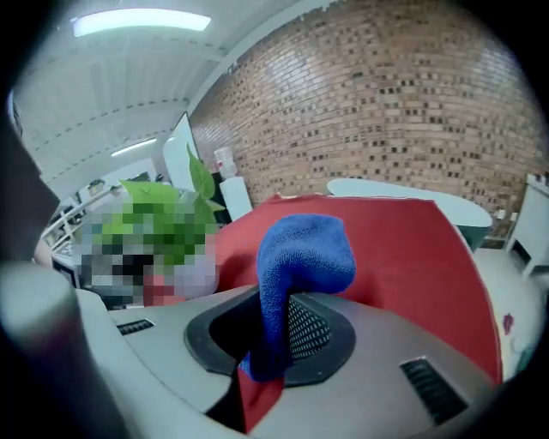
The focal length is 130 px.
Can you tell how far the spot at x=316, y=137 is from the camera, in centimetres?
125.4 centimetres
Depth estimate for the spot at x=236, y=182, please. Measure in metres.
2.074 metres
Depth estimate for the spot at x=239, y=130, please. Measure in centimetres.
182.9 centimetres
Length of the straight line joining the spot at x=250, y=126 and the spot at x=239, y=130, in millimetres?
262 millimetres
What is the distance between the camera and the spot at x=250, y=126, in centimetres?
167.5 centimetres
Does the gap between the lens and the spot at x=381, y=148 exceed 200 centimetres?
no
